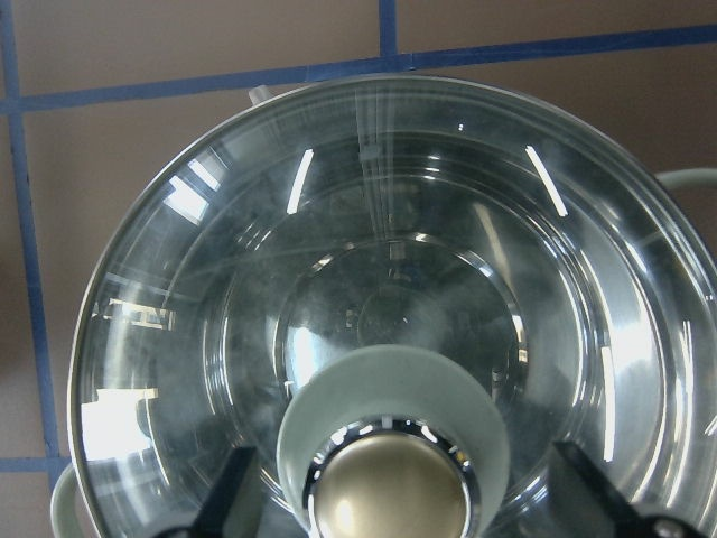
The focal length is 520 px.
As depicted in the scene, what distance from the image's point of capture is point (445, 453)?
13.2cm

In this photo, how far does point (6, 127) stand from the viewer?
1.093ft

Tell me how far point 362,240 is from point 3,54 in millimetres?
269

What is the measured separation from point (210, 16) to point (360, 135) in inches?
6.93

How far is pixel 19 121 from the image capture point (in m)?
0.332

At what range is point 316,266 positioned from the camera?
0.268 meters

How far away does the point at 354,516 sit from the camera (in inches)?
5.05

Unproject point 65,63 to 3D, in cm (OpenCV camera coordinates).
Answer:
(-19.0, -12.8, 32.7)

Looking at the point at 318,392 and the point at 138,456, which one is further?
the point at 138,456

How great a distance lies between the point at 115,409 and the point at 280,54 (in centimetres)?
22.1

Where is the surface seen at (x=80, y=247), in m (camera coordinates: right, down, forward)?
(-0.184, -0.012, 0.334)

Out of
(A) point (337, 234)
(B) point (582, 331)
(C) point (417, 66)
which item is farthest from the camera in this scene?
(C) point (417, 66)

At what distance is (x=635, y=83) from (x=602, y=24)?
0.128ft

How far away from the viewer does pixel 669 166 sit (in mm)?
298

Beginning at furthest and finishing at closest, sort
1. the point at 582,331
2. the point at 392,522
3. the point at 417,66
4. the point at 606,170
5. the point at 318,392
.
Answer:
the point at 417,66 > the point at 582,331 > the point at 606,170 > the point at 318,392 > the point at 392,522

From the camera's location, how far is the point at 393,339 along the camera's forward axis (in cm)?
27.7

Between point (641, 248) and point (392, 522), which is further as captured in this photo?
point (641, 248)

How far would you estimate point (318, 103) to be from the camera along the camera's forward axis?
0.191 meters

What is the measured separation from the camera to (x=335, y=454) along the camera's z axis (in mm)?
134

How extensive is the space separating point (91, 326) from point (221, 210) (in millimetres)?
66

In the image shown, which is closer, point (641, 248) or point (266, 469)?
point (641, 248)

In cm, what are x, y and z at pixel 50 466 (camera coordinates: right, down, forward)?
(-21.2, 13.6, 34.7)

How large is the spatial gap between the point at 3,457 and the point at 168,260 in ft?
0.837
